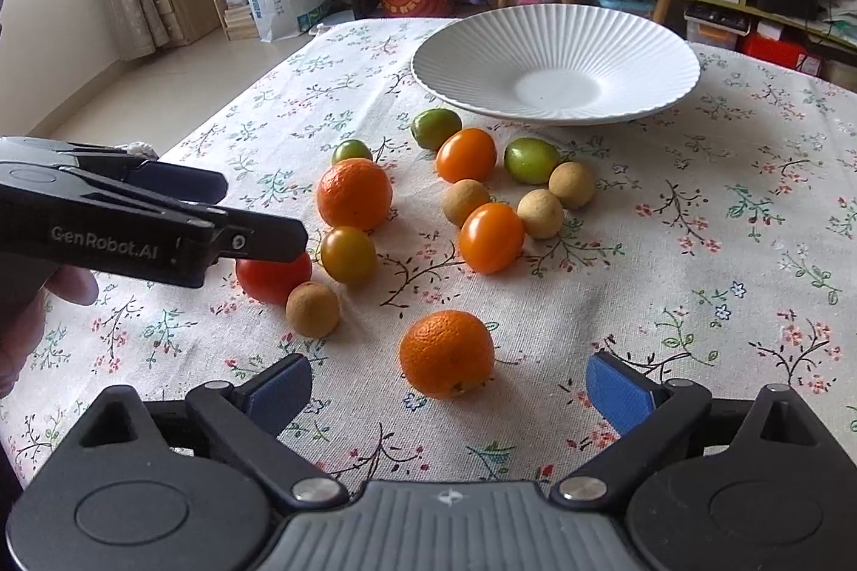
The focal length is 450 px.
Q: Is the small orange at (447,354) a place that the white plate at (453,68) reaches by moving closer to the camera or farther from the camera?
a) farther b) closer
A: b
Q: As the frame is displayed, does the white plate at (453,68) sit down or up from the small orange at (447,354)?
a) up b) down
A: a
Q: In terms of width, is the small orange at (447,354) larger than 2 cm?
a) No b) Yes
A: b
